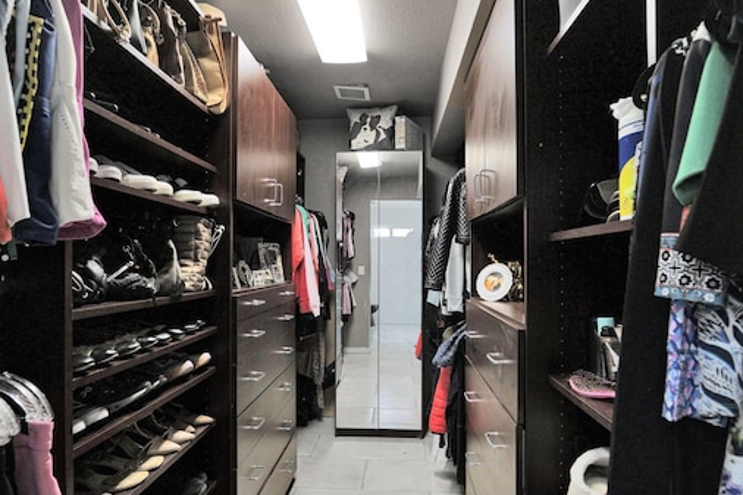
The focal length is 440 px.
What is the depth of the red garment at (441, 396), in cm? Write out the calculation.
Edges: (442, 367), (436, 434)
True span across the view ≈ 38.4 cm
Apparent span = √((442 - 436)² + (434 - 367)²) = 67 px
Distance = focal length × true span / apparent span = 440 × 38.4 / 67 = 252.2 cm
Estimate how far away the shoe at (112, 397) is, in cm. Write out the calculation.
Edges: (82, 408), (149, 379)
True span across the view ≈ 18.7 cm
Apparent span = √((149 - 82)² + (408 - 379)²) = 73 px
Distance = focal length × true span / apparent span = 440 × 18.7 / 73 = 112.7 cm
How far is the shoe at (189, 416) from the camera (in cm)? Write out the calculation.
Edges: (160, 409), (213, 423)
True span across the view ≈ 19.6 cm
Apparent span = √((213 - 160)² + (423 - 409)²) = 55 px
Distance = focal length × true span / apparent span = 440 × 19.6 / 55 = 156.8 cm
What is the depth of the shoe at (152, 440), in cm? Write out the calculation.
Edges: (129, 428), (179, 450)
True span across the view ≈ 17.1 cm
Apparent span = √((179 - 129)² + (450 - 428)²) = 55 px
Distance = focal length × true span / apparent span = 440 × 17.1 / 55 = 136.8 cm
